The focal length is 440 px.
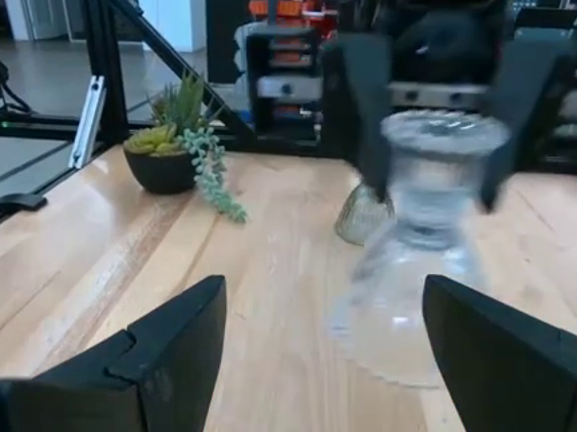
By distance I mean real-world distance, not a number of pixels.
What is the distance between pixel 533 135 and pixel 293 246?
0.28 meters

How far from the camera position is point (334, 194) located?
56.6 centimetres

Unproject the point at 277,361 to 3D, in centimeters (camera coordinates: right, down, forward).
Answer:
(-0.8, 10.3, 30.6)

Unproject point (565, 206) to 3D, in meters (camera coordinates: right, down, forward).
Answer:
(0.350, -0.012, 0.552)

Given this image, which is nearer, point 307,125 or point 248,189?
point 307,125

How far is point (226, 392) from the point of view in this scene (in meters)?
0.28

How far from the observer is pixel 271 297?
1.214 feet

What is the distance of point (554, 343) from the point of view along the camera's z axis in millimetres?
69

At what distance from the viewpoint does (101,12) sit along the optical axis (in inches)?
24.34

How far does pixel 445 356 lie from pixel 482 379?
14mm

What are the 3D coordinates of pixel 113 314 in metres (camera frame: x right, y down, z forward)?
(-0.141, 0.079, 0.344)

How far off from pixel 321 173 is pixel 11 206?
1.310ft

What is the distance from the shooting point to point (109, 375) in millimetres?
59

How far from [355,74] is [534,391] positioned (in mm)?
142

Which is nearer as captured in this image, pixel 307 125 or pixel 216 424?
pixel 307 125

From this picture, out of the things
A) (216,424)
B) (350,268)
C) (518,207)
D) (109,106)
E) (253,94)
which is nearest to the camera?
(253,94)

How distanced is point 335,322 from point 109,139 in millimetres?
523

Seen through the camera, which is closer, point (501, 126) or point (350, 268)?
point (501, 126)

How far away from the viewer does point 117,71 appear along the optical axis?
0.66 meters

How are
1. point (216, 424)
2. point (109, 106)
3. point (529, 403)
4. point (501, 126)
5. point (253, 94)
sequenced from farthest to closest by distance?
point (109, 106), point (216, 424), point (253, 94), point (501, 126), point (529, 403)

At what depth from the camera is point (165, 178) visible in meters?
0.53

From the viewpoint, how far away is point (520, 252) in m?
0.45

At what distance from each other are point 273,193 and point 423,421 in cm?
35.1
